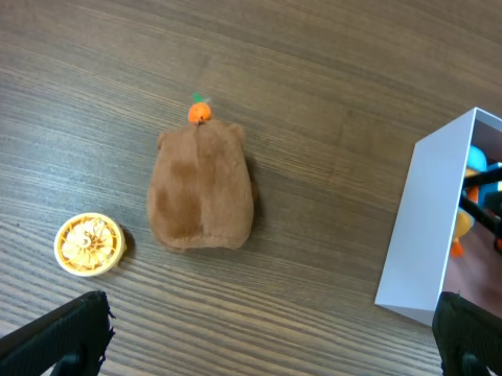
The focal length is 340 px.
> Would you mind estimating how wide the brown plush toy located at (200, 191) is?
~7.6 centimeters
